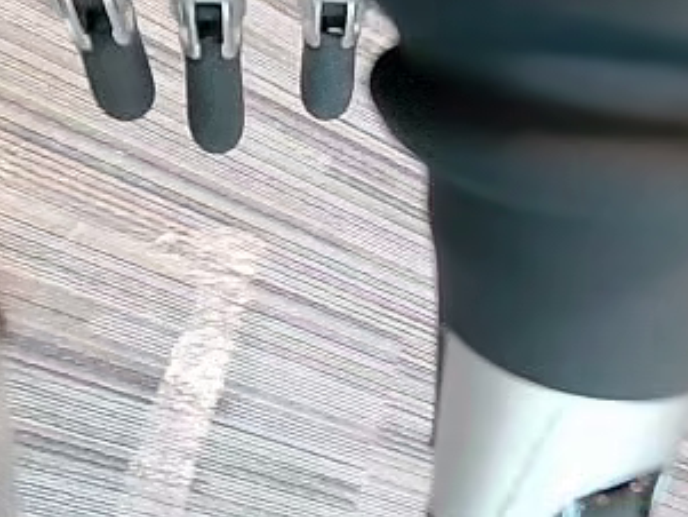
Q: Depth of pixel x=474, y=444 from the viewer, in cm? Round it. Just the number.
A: 8
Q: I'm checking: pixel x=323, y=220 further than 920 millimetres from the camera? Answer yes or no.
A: no
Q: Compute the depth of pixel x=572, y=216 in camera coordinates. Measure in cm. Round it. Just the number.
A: 6
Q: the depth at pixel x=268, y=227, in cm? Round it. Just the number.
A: 60
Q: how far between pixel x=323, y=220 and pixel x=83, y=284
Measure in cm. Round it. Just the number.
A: 22
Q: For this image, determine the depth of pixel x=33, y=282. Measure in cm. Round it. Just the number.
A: 51
